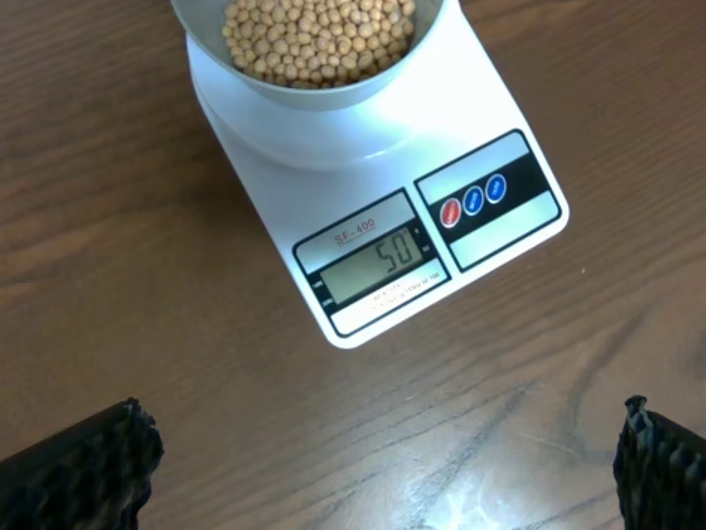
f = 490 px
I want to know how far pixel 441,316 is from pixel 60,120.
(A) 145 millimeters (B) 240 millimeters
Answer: B
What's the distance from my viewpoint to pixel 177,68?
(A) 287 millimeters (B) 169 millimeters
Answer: A
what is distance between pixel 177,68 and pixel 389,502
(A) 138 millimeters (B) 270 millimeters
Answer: B
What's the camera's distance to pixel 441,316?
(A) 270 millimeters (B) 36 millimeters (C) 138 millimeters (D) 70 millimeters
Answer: A
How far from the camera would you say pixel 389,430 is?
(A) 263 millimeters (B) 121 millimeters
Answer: A
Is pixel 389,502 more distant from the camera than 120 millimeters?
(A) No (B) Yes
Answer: B
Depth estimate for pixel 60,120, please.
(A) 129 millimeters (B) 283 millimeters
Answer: B
